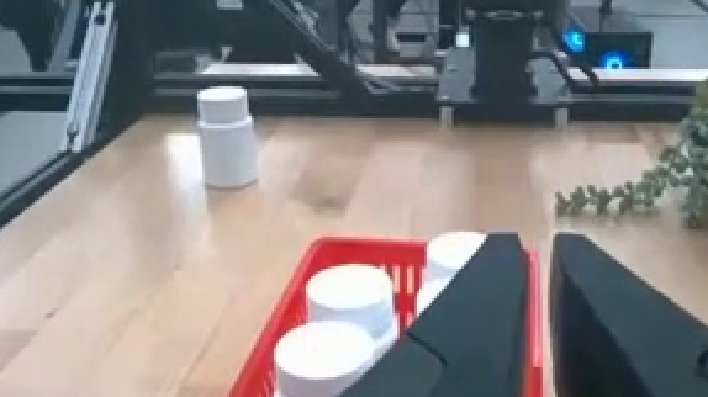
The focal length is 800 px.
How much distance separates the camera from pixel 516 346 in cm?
7.5

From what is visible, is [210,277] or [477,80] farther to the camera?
[477,80]

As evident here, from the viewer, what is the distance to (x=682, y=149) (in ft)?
1.78

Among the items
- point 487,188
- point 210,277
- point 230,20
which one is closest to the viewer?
point 210,277

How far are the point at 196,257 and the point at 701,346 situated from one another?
0.47 m

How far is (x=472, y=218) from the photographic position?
55.0 cm

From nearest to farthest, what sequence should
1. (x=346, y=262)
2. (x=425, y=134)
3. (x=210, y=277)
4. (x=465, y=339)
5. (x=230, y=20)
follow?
(x=465, y=339) < (x=346, y=262) < (x=210, y=277) < (x=425, y=134) < (x=230, y=20)

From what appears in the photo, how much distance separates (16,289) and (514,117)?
42.8 cm

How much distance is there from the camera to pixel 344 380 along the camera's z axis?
29.0 cm

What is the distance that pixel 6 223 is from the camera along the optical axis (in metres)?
0.59

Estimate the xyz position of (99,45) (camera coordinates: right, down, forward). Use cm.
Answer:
(-22.2, -13.7, 73.3)

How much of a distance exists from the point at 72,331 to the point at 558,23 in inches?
18.62

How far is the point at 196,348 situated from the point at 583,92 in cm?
47.1

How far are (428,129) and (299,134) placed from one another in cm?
11.5

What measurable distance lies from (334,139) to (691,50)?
272.6 centimetres

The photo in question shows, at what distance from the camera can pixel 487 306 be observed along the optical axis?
0.08 metres

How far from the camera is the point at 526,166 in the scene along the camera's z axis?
0.63 m

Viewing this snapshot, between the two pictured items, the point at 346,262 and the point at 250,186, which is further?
the point at 250,186

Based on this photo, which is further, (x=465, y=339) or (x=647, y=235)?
(x=647, y=235)

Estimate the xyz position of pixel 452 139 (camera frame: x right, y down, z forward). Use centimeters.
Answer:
(8.8, -5.2, 69.2)

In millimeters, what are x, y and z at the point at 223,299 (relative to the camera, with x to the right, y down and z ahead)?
(-73, 58, 476)

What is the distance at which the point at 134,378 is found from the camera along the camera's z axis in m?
0.41

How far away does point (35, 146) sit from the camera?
747 millimetres
